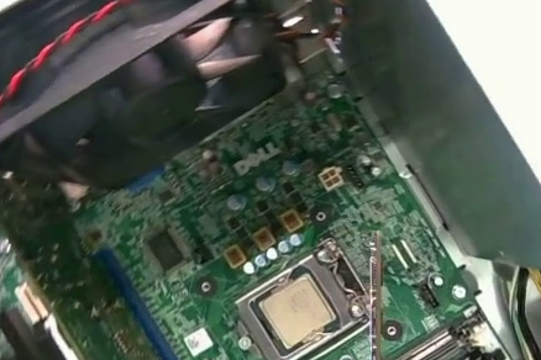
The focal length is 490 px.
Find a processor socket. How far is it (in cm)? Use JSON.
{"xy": [304, 307], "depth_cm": 26.5}
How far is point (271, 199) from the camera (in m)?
0.272
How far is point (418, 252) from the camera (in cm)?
27.3
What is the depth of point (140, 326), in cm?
25.6
